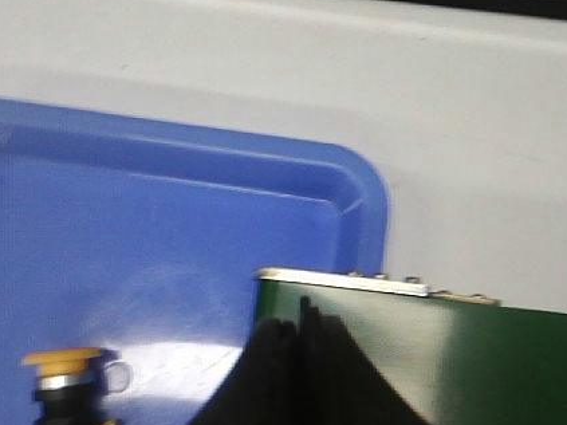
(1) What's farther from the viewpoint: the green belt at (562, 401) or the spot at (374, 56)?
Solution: spot at (374, 56)
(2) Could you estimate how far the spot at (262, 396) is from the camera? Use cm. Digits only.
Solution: 8.6
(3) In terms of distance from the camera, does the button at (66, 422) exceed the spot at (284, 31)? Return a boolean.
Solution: false
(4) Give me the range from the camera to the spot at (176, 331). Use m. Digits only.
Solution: 0.365
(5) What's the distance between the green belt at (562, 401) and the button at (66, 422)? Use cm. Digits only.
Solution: 23.1
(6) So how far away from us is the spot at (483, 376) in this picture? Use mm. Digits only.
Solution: 293
